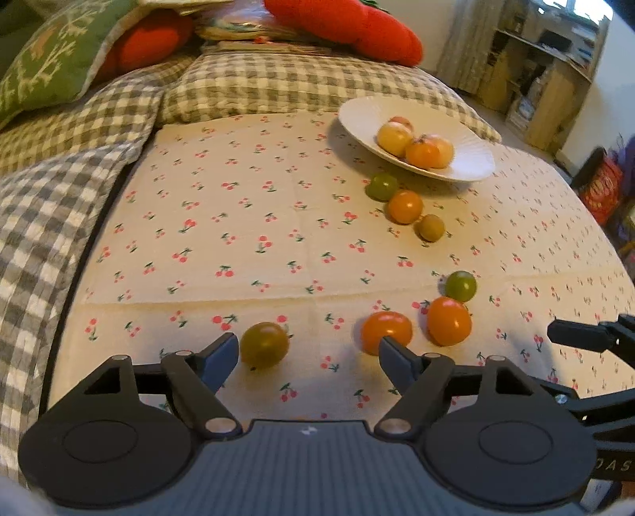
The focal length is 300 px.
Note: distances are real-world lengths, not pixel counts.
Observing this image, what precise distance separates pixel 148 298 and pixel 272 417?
130mm

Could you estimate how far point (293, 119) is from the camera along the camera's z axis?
376mm

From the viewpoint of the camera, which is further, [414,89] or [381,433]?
[414,89]

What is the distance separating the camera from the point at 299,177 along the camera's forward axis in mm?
307

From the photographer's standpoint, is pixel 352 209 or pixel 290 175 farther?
pixel 290 175

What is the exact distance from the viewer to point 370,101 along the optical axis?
0.369m

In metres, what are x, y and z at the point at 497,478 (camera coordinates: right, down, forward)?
(0.035, 0.038, 0.036)

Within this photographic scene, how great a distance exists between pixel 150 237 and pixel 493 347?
0.315 metres

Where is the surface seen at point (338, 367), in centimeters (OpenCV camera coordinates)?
(2.0, 6.4, 19.0)

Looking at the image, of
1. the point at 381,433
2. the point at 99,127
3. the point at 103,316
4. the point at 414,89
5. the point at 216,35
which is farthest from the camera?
the point at 216,35

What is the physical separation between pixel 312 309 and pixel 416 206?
0.472 ft

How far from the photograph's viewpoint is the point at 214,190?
0.938ft

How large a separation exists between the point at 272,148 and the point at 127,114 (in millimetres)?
204

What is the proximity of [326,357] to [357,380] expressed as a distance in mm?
27

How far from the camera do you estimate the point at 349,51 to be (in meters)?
0.472

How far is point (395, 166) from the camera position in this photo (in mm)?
340

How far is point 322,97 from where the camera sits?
38.6 centimetres

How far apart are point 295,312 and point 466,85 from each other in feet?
8.178

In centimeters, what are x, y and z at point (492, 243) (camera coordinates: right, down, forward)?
(20.1, -3.1, 27.8)

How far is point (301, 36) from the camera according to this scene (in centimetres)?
47.9

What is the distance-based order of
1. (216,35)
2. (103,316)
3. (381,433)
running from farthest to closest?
(216,35)
(103,316)
(381,433)

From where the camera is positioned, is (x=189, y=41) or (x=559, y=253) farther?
(x=189, y=41)

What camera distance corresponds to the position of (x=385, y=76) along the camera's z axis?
0.406 m
